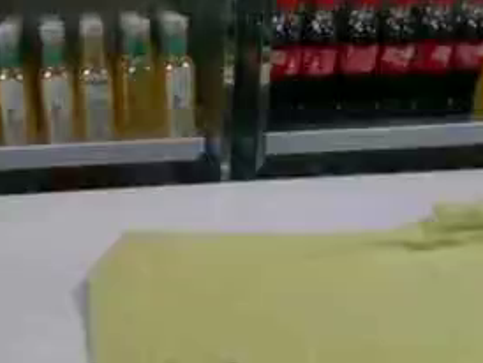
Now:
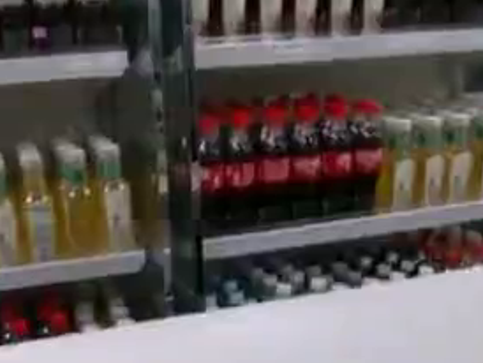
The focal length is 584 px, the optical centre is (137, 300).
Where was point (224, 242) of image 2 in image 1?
[292, 137]
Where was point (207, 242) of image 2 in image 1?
[271, 135]
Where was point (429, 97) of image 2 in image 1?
out of view
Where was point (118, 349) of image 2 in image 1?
[144, 205]
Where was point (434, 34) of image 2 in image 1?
out of view
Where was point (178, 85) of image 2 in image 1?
out of view
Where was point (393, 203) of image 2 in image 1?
out of view
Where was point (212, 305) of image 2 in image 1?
hidden
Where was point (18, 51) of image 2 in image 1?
out of view
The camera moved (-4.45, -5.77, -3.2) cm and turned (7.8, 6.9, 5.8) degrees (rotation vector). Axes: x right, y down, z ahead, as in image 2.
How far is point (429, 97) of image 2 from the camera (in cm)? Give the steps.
Match in image 1: out of view, so can't triangulate
Depth by eye: about 155.2 cm
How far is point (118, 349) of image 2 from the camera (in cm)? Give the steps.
Match in image 1: (144, 205)
Lens distortion: small
With the camera's turn undone = (144, 205) rotated by (-7.8, -6.9, -5.8) degrees = (68, 288)
Parallax in y = 288 - 349 = -61 px
Pixels from centre = 288 - 300 = -12 px
Depth = (focal length * move down - pixels from centre * move ahead) / parallax = (584 * (-5.77) - (-12) * (-3.2)) / (-61) = (-3369.68 - 38.4) / (-61) = -3408.08 / (-61) = 55.9 cm
